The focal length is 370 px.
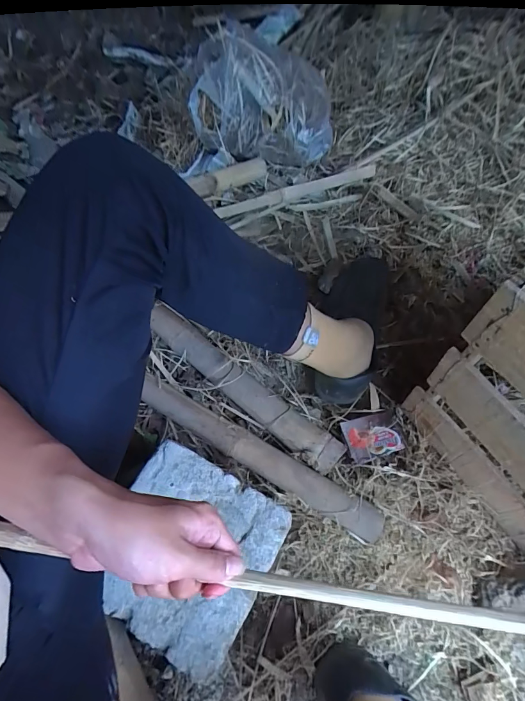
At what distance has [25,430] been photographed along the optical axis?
0.279m

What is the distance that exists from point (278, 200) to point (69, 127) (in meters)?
0.620

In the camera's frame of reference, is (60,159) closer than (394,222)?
Yes

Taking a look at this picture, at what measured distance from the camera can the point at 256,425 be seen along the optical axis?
60.8 cm

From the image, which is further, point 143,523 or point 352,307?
point 352,307

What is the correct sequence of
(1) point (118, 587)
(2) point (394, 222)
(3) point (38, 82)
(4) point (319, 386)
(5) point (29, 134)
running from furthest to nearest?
(3) point (38, 82), (5) point (29, 134), (2) point (394, 222), (4) point (319, 386), (1) point (118, 587)

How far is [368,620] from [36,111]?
4.226ft

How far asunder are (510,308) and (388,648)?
43.0cm

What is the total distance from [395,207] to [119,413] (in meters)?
0.712

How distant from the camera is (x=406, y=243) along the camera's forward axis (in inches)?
30.46

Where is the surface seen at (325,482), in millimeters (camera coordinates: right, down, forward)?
(91, 191, 537)

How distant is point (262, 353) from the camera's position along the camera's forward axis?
2.201 ft

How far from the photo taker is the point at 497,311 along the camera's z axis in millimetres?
333

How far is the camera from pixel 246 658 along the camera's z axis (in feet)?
1.532

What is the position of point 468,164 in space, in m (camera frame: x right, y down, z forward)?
(0.455, -0.409, 0.821)

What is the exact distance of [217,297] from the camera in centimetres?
43.7

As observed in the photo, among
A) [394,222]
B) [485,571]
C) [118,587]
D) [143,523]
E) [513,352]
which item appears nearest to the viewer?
[143,523]

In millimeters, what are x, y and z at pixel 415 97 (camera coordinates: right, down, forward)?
(390, -645, 949)

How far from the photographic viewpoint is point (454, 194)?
80.9cm

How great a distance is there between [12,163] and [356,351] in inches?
32.74

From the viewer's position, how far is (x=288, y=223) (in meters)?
0.818

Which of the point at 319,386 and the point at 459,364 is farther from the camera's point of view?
the point at 319,386

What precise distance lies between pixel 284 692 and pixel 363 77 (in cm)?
126.3
